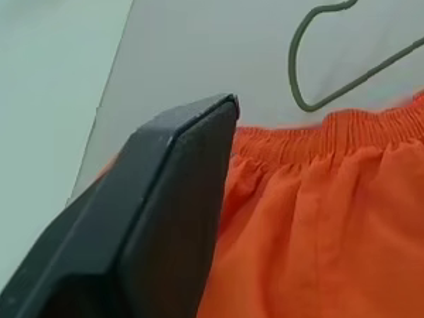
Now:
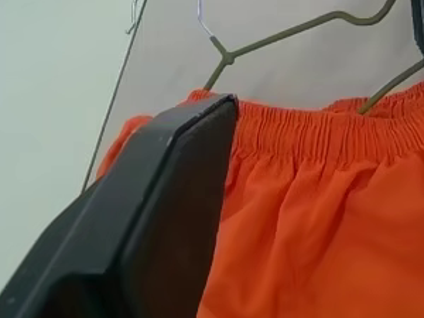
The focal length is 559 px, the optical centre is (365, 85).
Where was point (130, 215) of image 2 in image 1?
on the gripper
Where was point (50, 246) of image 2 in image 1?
on the gripper
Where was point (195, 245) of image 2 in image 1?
on the gripper
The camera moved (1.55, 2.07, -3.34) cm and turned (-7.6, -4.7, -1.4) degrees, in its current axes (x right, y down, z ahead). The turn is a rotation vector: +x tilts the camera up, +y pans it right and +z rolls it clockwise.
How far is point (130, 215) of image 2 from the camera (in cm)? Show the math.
Match in image 1: it moves with the camera, so can't triangulate
Depth ≈ 6.4 cm
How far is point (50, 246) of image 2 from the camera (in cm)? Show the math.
Match in image 1: it moves with the camera, so can't triangulate
Depth ≈ 6.3 cm
